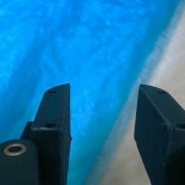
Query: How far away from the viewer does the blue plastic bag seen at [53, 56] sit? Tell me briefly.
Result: 151 millimetres.
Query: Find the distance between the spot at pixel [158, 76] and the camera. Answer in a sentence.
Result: I'd say 154 millimetres.
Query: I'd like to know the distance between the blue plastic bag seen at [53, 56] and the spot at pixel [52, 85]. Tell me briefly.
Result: approx 17 millimetres
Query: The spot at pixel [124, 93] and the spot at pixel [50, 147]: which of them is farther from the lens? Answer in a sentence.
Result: That's the spot at pixel [124, 93].
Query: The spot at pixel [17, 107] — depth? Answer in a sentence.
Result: I'd estimate 141 millimetres.
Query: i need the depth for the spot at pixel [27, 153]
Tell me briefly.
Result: About 70 millimetres.
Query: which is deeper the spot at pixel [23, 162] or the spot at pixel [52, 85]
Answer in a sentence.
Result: I think the spot at pixel [52, 85].
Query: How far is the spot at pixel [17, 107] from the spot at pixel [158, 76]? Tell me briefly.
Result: Straight line: 81 millimetres.
